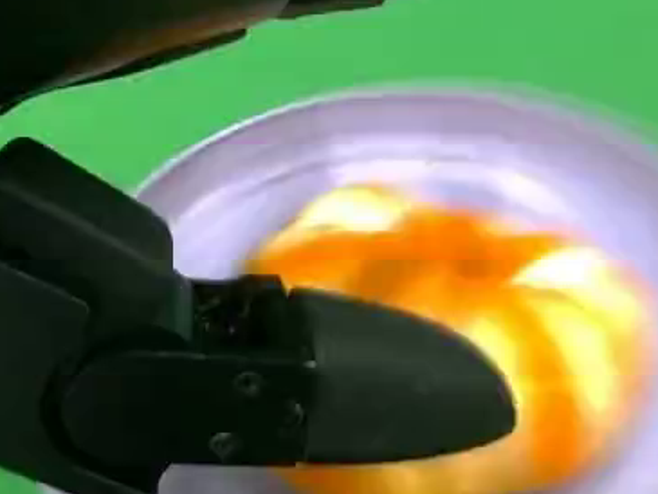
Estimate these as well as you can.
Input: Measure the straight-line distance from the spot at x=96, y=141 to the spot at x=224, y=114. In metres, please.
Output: The distance is about 0.055 m.
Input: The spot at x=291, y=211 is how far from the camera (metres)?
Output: Estimated at 0.248 m.
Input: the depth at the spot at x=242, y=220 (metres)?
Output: Its depth is about 0.249 m.
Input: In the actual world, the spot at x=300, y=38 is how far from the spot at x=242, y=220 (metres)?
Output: About 0.128 m.
